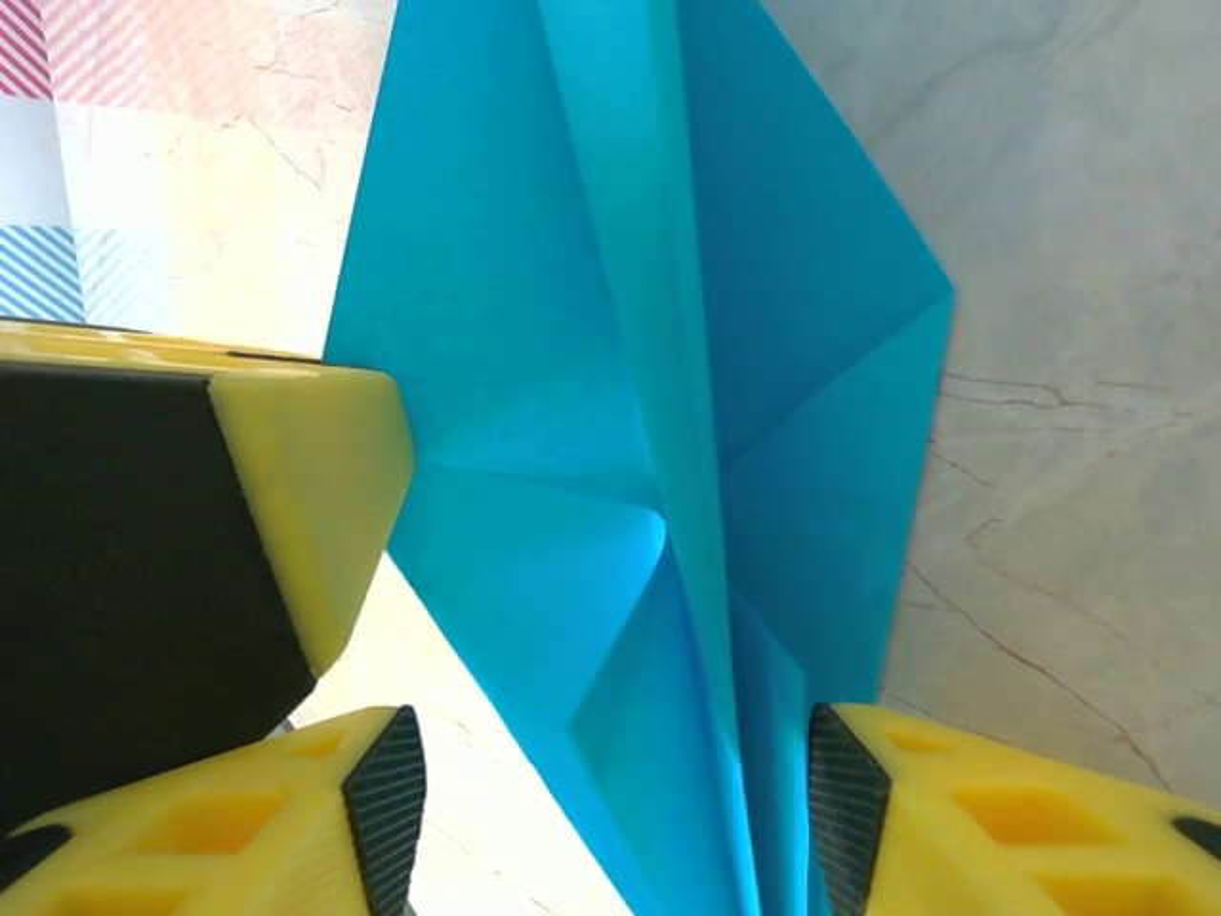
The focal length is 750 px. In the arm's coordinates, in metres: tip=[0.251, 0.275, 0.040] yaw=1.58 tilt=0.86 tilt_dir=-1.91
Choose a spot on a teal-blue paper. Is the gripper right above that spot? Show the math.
Teal-blue paper: at (693, 462)
Spot straight below the gripper: (713, 690)
Error right in the image ~ -0.003 m
Error up in the image ~ 0.033 m
Image right, in the arm's axes = (cos(yaw), sin(yaw)) = (cos(1.58), sin(1.58)) = (-0.009, 1.000)
Image up, in the arm's axes = (-sin(yaw), cos(yaw)) = (-1.000, -0.009)
Move = error right * image right + error up * image up = -0.003 * (-0.009, 1.000) + 0.033 * (-1.000, -0.009) = (-0.033, -0.003) m
New position = tip + move = (0.251, 0.275) + (-0.033, -0.003) = (0.218, 0.272) m
Distance to move = sqrt((-0.033)**2 + (-0.003)**2) = 0.033 m
Lined up (within 0.02 m)? 0.033 >= 0.02, so no
